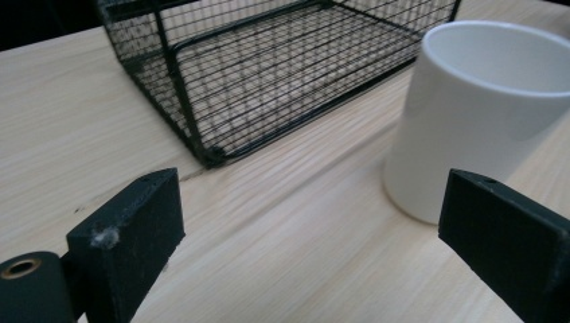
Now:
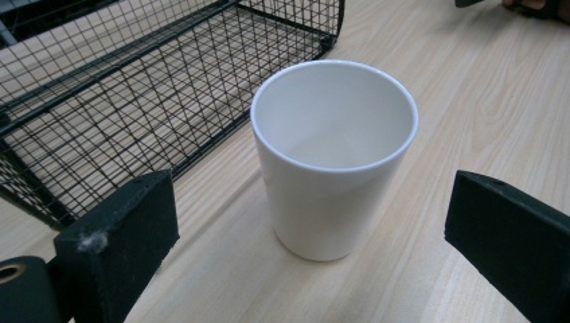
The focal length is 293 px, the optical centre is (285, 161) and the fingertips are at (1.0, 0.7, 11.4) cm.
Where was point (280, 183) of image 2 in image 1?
[429, 111]
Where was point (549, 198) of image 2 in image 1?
out of view
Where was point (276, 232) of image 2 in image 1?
[387, 189]
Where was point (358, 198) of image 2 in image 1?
[515, 141]
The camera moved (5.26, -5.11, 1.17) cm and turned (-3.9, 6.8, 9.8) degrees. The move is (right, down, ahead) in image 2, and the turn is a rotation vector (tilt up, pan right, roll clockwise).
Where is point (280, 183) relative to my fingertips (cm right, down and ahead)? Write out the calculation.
In image 1: (429, 111)
Lens distortion: small
Corrected for the turn = (429, 111) rotated by (3.9, -6.8, -9.8) degrees = (378, 73)
Parallax in y = 73 - 183 = -110 px
Pixels from centre = 73 - 161 = -88 px
Depth = (focal length * move down - pixels from centre * move ahead) / parallax = (293 * (-5.11) - (-88) * 1.17) / (-110) = (-1497.23 - (-102.96)) / (-110) = -1394.27 / (-110) = 12.7 cm
Right of the camera = (x - centre x) * depth / focal length = (280 - 285) * 12.7 / 293 = -0.2 cm
Down from the camera = (y - centre y) * depth / focal length = (183 - 161) * 12.7 / 293 = 1.0 cm
From the fingertips = (right, down, depth) - fingertips = (-0.2, 1.0, 12.7) - (1.0, 0.7, 11.4) = (-1.2, 0.3, 1.3) cm
Is that point where the fingertips would close? maybe
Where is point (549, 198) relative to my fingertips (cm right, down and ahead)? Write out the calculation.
In image 1: out of view, so can't triangulate
Depth by eye: about 21.2 cm
Right of the camera: about 19.3 cm
Down from the camera: about 2.7 cm
From the fingertips = (right, down, depth) - fingertips = (19.3, 2.7, 21.2) - (1.0, 0.7, 11.4) = (18.3, 2.0, 9.8) cm
Is that point where the fingertips would close? no
